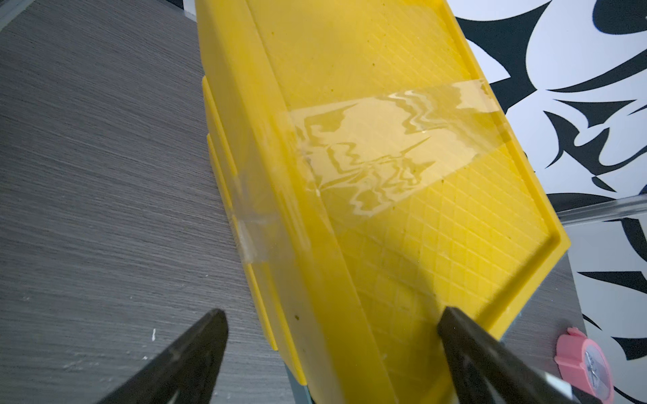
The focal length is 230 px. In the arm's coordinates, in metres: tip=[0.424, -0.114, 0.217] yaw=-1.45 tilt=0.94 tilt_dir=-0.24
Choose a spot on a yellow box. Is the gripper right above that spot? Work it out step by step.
Yellow box: pixel (392, 213)
Spot straight below the gripper: (329, 322)
Gap right in the image: about 0.022 m
Gap up in the image: about 0.042 m
Image right, in the arm's axes = (cos(yaw), sin(yaw)) = (cos(-1.45), sin(-1.45)) = (0.121, -0.993)
Image up, in the arm's axes = (-sin(yaw), cos(yaw)) = (0.993, 0.121)
Move = gap right * image right + gap up * image up = 0.022 * (0.121, -0.993) + 0.042 * (0.993, 0.121) = (0.044, -0.017) m
New position = tip + move = (0.424, -0.114) + (0.044, -0.017) = (0.468, -0.131) m
Distance to move = sqrt(0.044^2 + (-0.017)^2) = 0.047 m
Lined up (within 0.02 m)? 0.047 >= 0.02, so no
